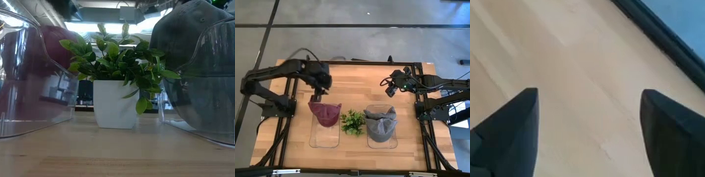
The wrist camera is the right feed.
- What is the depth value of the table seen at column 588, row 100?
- Approx. 36.9 centimeters
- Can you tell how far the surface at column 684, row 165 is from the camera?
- Approx. 8.5 centimeters
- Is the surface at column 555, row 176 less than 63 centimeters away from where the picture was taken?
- Yes
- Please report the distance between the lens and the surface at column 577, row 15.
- Approx. 41.2 centimeters
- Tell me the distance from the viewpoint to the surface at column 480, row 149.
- Approx. 6.5 centimeters
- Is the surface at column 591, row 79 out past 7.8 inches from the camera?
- Yes
